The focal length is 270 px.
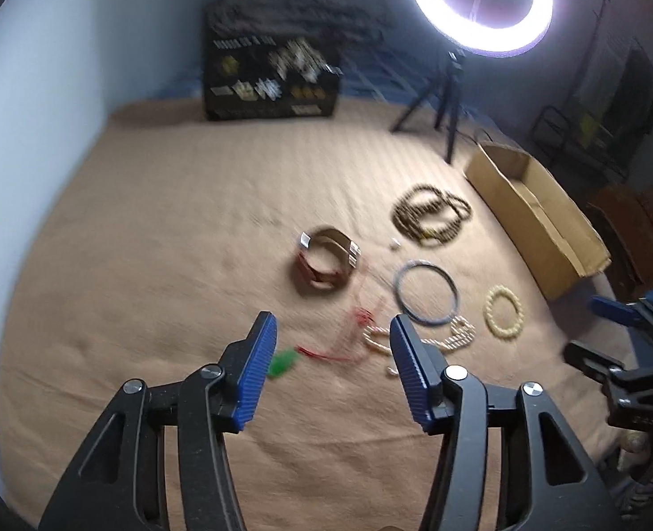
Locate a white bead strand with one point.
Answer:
[454,338]

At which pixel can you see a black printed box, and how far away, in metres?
(272, 80), 0.356 metres

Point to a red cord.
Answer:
(317, 354)

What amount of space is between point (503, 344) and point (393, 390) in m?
0.132

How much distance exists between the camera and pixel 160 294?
21.3 centimetres

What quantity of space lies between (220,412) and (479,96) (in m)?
2.068

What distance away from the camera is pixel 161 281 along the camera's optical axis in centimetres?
22.1

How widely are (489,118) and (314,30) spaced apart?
71.9cm

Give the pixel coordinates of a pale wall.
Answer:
[32, 125]

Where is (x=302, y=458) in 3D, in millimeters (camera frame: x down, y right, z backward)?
(140, -17, -161)

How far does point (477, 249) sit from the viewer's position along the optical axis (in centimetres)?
29.5

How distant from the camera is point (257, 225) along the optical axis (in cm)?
27.3

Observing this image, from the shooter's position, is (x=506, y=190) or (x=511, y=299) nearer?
(x=511, y=299)

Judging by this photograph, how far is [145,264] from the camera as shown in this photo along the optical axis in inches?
8.91

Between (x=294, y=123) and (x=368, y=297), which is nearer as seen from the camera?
(x=368, y=297)

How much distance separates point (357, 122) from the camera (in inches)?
17.28

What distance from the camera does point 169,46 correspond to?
496mm

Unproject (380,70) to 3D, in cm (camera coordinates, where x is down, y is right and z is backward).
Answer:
(-66.6, 18.5, -75.1)

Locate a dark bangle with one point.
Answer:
(425,292)

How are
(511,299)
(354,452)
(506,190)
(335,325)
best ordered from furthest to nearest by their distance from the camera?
(506,190) → (511,299) → (335,325) → (354,452)

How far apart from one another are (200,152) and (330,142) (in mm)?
193

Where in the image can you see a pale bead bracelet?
(503, 312)

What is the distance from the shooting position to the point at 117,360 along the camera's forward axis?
0.563 feet
